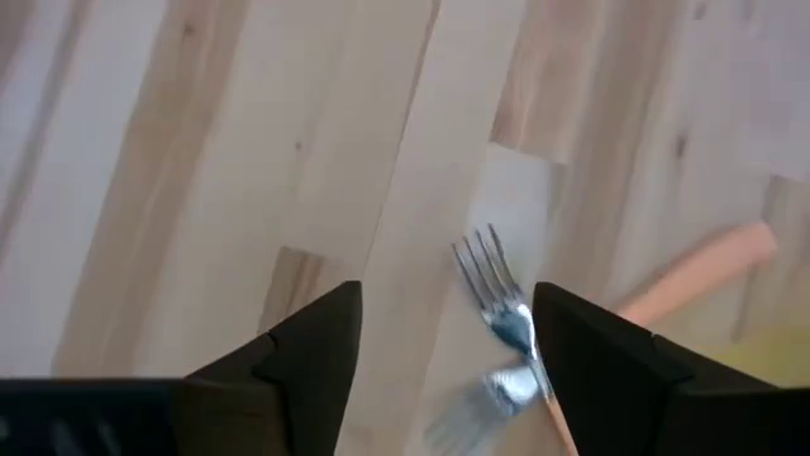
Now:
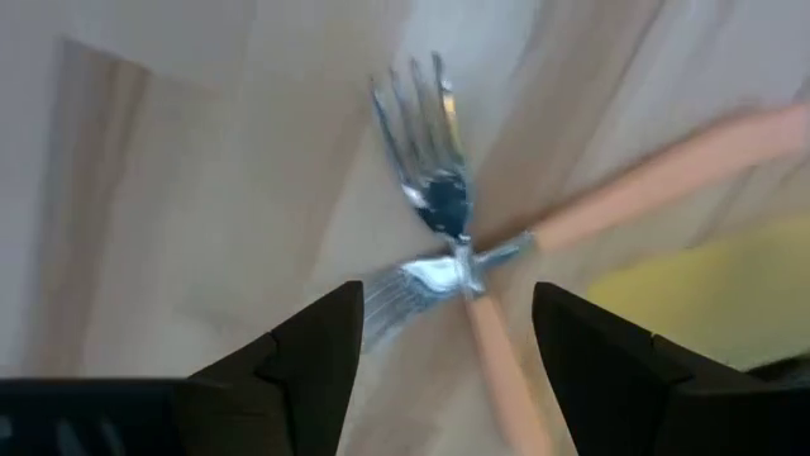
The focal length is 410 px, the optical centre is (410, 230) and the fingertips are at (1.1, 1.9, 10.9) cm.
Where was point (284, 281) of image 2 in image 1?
[400, 398]
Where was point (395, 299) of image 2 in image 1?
[482, 404]
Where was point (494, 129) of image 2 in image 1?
[537, 266]
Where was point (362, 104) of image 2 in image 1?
[448, 262]
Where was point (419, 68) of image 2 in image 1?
[482, 235]
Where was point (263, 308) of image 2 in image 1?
[386, 423]
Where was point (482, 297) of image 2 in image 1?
[552, 396]
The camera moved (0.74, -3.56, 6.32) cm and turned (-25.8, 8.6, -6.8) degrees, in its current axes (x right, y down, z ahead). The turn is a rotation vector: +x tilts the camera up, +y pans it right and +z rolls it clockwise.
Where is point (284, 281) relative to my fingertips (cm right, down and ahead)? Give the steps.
Same point in image 1: (400, 398)
Lens distortion: small
Corrected for the turn = (400, 398) rotated by (25.8, -8.6, 6.8) degrees = (332, 200)
Disparity in y = 200 − 281 = -81 px
Pixels from centre = 200 − 230 = -30 px
Depth = (focal length × move down − pixels from centre × move ahead) / disparity = (410 × (-3.56) − (-30) × 6.32) / (-81) = (-1459.6 − (-189.6)) / (-81) = -1270 / (-81) = 15.7 cm
Right of the camera = (x − centre x) × depth / focal length = (284 − 410) × 15.7 / 410 = -4.8 cm
Down from the camera = (y − centre y) × depth / focal length = (281 − 230) × 15.7 / 410 = 2.0 cm
From the fingertips = (right, down, depth) − fingertips = (-4.8, 2.0, 15.7) − (1.1, 1.9, 10.9) = (-5.9, 0.1, 4.8) cm
Would the fingertips close on that exact spot? no
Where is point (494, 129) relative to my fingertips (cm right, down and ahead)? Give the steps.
Same point in image 1: (537, 266)
Lens distortion: small
Corrected for the turn = (537, 266) rotated by (25.8, -8.6, 6.8) degrees = (483, 89)
Disparity in y = 89 − 129 = -40 px
Pixels from centre = 89 − 230 = -141 px
Depth = (focal length × move down − pixels from centre × move ahead) / disparity = (410 × (-3.56) − (-141) × 6.32) / (-40) = (-1459.6 − (-891.12)) / (-40) = -568.48 / (-40) = 14.2 cm
Right of the camera = (x − centre x) × depth / focal length = (494 − 410) × 14.2 / 410 = 2.9 cm
Down from the camera = (y − centre y) × depth / focal length = (129 − 230) × 14.2 / 410 = -3.5 cm
From the fingertips = (right, down, depth) − fingertips = (2.9, -3.5, 14.2) − (1.1, 1.9, 10.9) = (1.8, -5.4, 3.3) cm
Would the fingertips close on that exact spot? no
